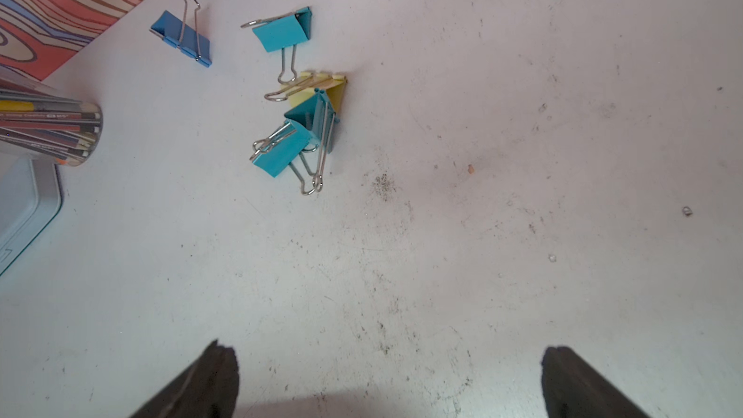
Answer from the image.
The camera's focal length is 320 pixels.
**Are my finger tips less than 560 mm off from the blue binder clip at (173, 29)? Yes or no?**
Yes

**What lateral offset do the fingertips have to make up to be aligned with the teal binder clip at (302, 135)?**
81 mm to the left

**How far ahead of your fingertips is the teal binder clip at (302, 135), counting only the way the gripper faces?**
192 mm

**in gripper frame, up/down to the teal binder clip at (302, 135)?**
4 mm up

